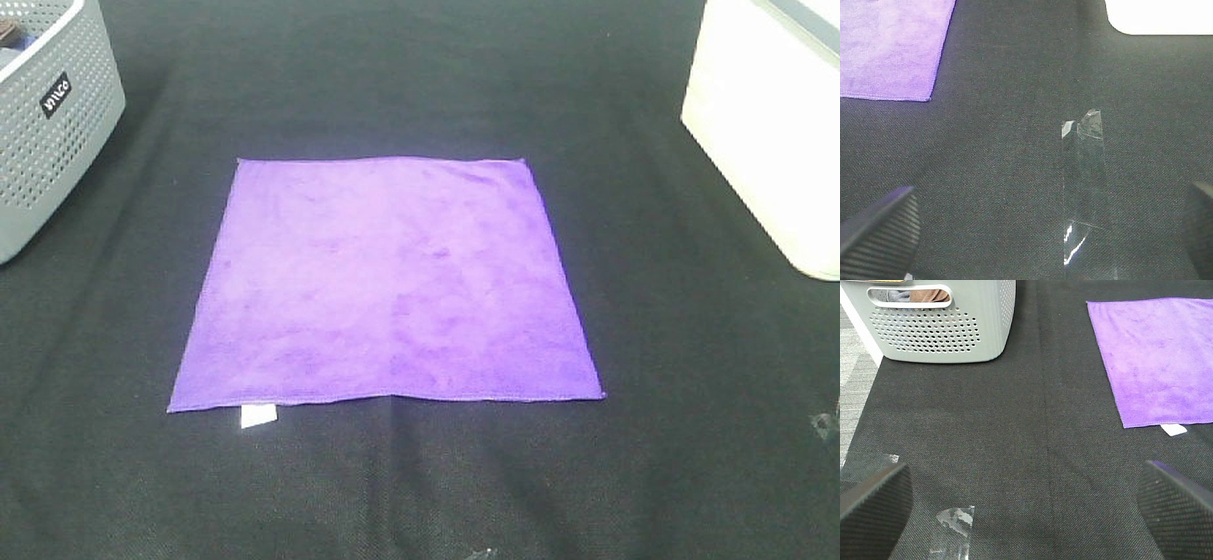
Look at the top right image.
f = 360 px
Input: For the tool to point directly at the towel @ [885, 25], does it move up or down in the camera picture?
Output: up
Input: How far do the fingertips need to slide left or right to match up with the towel @ [885, 25]? Answer in inches. Roughly is fine. Number only. Count left as positive.
Output: 8
Input: What advance is still needed to bring the fingertips level with the towel @ [885, 25]? Answer in inches. Roughly is fine. Number only.
Output: 15
